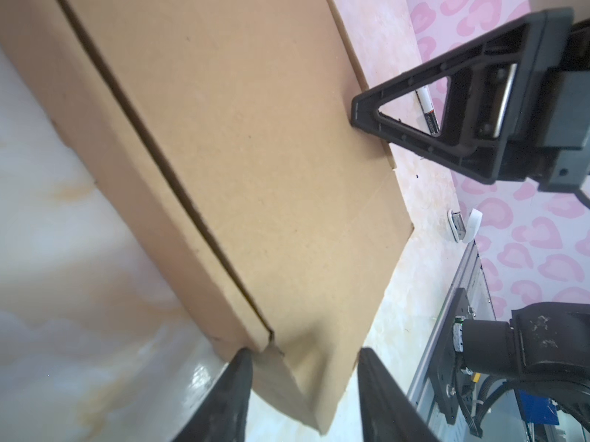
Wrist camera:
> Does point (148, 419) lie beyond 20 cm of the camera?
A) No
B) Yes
A) No
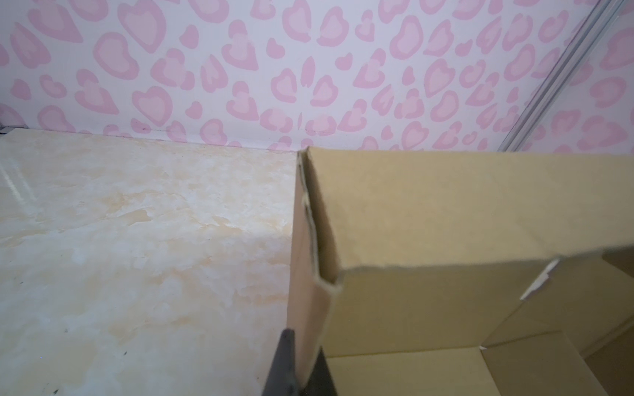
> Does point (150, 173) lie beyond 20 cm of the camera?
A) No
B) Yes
B) Yes
